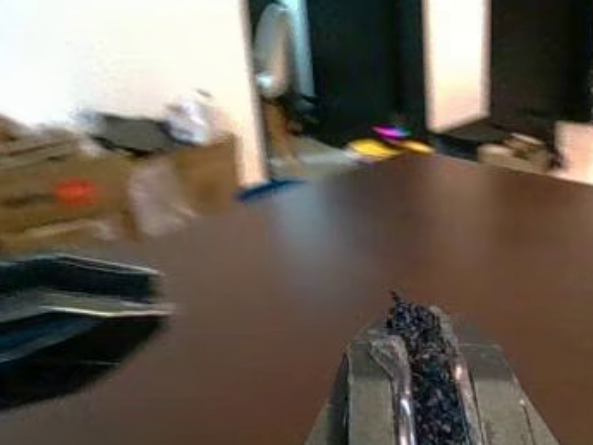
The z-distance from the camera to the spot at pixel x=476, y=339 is 9 cm.
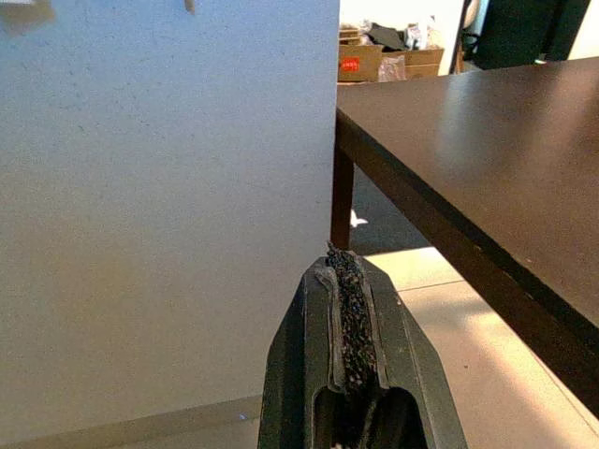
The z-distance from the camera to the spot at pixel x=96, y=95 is 43 cm.
